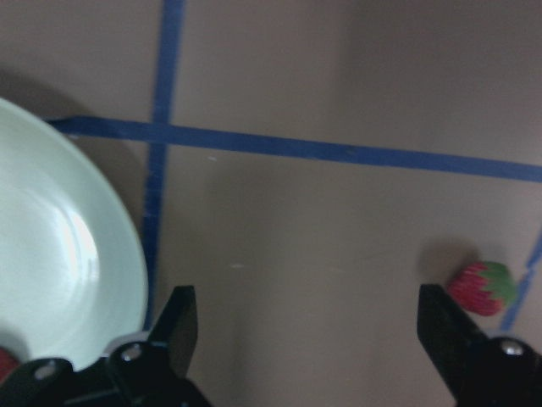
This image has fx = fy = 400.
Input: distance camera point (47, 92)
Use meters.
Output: 0.183 meters
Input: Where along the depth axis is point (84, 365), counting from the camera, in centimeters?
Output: 22.1 centimeters
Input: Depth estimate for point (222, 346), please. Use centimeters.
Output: 24.3 centimeters
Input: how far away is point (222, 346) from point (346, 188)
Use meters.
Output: 0.122 meters
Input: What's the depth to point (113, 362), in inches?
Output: 3.8 inches
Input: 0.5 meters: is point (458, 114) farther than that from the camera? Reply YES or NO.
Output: NO
